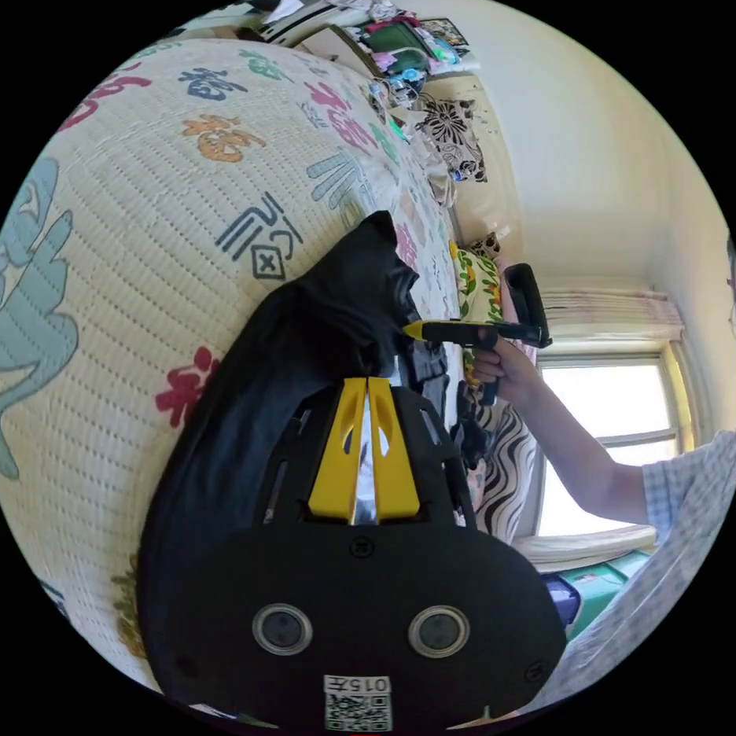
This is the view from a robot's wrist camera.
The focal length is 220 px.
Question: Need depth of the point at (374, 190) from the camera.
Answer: 319 mm

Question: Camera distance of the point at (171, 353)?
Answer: 93 mm

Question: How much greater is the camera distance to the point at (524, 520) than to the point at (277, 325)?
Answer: 882 mm

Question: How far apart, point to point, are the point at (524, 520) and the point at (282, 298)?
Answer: 1782 mm

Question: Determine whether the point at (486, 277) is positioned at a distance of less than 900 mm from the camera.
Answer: no

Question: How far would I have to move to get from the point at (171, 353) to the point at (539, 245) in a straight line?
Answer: 2491 mm

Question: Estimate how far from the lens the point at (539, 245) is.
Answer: 1511 mm

